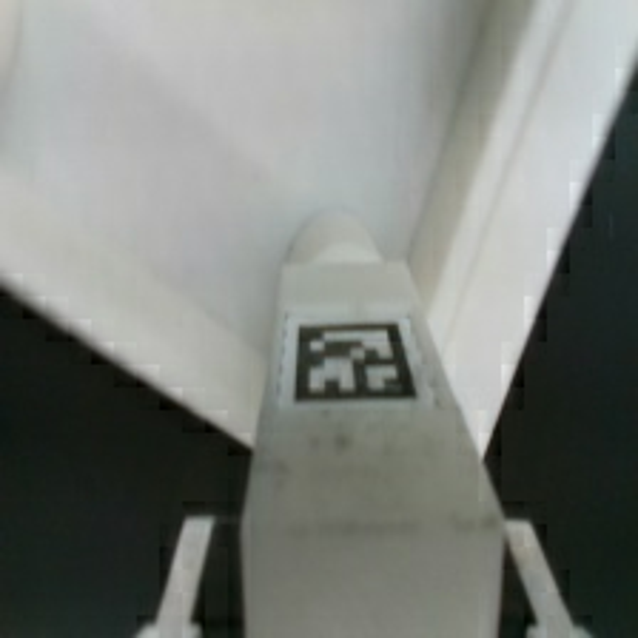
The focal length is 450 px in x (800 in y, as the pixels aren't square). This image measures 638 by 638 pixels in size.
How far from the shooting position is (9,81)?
0.13 meters

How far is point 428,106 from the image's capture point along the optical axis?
0.14 metres

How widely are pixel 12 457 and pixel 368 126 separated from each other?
0.13 metres

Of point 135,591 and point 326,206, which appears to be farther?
point 135,591

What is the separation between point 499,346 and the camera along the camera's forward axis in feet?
0.40

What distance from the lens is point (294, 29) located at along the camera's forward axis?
12.9 centimetres

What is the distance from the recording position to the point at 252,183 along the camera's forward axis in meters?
0.14

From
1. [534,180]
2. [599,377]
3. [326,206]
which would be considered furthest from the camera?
[599,377]

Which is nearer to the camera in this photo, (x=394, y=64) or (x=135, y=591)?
(x=394, y=64)

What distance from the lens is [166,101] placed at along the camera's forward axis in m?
0.13

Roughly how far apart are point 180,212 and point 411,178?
7.1 cm

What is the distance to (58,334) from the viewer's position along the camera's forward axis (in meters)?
0.14

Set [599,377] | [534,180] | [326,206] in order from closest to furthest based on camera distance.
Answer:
[534,180]
[326,206]
[599,377]

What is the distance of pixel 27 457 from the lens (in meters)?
0.15

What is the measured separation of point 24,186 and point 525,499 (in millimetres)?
176

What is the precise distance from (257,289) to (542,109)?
8.4 cm

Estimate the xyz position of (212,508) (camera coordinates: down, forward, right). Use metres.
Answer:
(0.038, 0.158, -0.039)

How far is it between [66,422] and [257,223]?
0.07m

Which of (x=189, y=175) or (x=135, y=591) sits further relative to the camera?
(x=135, y=591)

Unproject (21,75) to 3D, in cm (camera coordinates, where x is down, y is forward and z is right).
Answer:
(-3.8, 12.6, -8.5)

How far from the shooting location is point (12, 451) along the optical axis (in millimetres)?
148

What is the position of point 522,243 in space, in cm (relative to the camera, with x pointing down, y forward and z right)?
(-1.0, 11.8, 5.2)

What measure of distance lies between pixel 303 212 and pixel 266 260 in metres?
0.01
